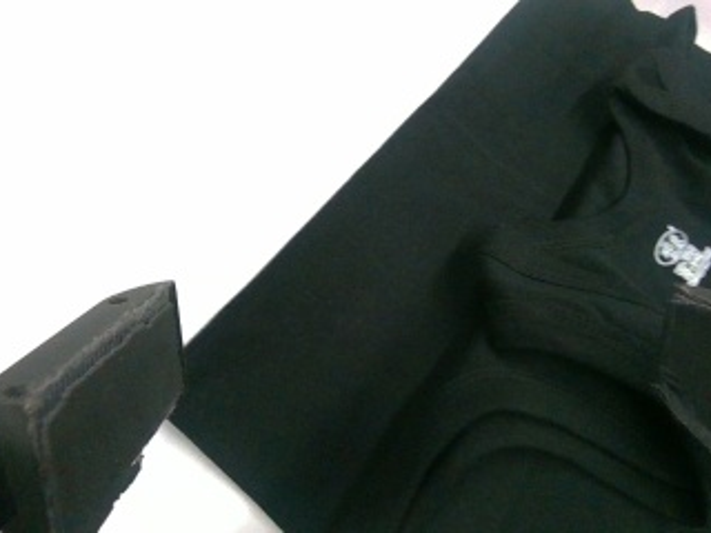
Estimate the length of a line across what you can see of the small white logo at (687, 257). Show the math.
True span ≈ 2.4 cm
Edge pixels: (661, 239), (705, 270)
Span in the image = √((705 − 661)² + (270 − 239)²) = 54 px
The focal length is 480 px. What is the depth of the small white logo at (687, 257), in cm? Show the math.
Distance = focal length × true span ÷ span in the image = 480 × 2.4 ÷ 54 = 21.3 cm
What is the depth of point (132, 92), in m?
0.236
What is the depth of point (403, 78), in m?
0.265
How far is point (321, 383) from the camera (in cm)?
18.4
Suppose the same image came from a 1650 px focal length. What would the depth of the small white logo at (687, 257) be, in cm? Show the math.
Distance = focal length × true span ÷ span in the image = 1650 × 2.4 ÷ 54 = 73.3 cm
